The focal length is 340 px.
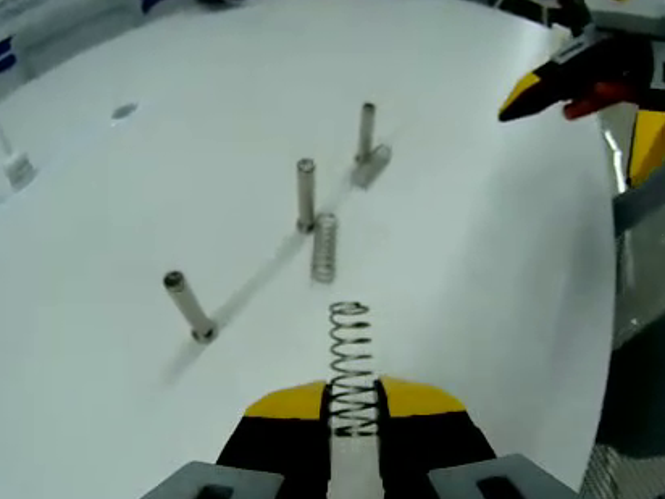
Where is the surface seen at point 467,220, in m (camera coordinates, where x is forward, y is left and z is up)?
(0.269, -0.112, 0.023)

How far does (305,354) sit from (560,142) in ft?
1.366

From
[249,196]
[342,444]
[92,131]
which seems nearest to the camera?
[342,444]

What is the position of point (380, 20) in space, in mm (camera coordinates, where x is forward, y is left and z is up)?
(719, -117, 576)

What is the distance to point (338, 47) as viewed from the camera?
0.539 metres

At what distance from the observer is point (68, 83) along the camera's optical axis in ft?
1.598

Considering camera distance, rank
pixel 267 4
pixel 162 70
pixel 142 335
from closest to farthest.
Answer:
pixel 142 335 → pixel 162 70 → pixel 267 4

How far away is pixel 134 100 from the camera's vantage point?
40.3cm

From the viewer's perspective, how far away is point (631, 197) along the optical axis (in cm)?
27.7

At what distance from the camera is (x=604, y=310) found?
0.691ft

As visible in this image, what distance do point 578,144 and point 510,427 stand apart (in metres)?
0.405

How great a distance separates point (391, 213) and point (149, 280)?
193mm

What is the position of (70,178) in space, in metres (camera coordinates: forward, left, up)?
(0.291, 0.291, 0.071)

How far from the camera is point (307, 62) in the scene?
480mm

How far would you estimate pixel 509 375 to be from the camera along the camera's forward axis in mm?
185

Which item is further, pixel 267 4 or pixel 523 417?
pixel 267 4

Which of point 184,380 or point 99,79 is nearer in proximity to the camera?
point 184,380

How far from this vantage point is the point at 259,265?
0.773ft

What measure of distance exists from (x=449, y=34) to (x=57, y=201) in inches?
33.39

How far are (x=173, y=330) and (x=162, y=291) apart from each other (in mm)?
33

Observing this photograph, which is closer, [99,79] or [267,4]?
[99,79]

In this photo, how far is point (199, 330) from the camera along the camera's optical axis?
18.8cm

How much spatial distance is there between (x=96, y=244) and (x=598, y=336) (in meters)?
0.406
